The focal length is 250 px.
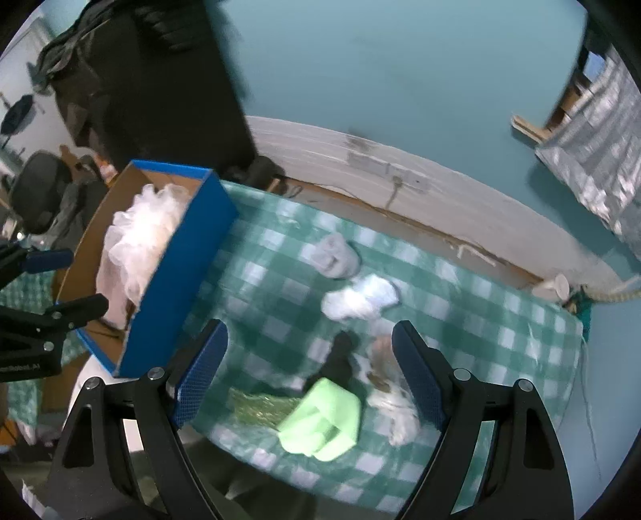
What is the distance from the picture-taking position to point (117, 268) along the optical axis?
1.134 feet

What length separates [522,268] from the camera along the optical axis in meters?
0.936

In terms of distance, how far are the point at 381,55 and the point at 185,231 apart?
0.675 m

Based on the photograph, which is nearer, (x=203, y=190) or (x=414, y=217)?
(x=203, y=190)

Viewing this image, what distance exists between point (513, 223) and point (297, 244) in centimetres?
94.9

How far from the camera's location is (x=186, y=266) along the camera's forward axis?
0.311 meters

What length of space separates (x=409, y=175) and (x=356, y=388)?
2.770ft

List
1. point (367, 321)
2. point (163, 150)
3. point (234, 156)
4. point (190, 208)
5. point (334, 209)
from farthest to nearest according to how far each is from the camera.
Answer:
point (334, 209), point (234, 156), point (163, 150), point (367, 321), point (190, 208)

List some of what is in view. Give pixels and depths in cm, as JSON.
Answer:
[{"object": "sock", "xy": [335, 256], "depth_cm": 31.5}, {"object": "plush toy", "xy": [390, 395], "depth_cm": 24.3}, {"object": "folded cloth", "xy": [322, 421], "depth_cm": 23.6}, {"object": "crumpled wad", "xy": [360, 298], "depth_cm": 28.7}, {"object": "shiny bag", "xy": [260, 406], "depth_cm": 24.9}]

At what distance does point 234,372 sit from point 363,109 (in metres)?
0.825

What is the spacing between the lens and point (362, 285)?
0.950 feet

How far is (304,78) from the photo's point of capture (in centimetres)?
68.0

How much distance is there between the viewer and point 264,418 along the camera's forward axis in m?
0.254

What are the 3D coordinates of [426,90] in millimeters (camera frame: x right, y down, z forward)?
(333, -486, 532)

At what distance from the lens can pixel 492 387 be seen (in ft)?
0.206

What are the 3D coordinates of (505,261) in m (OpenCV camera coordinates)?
(0.992, 0.015, 0.970)

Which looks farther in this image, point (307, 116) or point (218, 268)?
point (307, 116)

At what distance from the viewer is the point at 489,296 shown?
12.04 inches
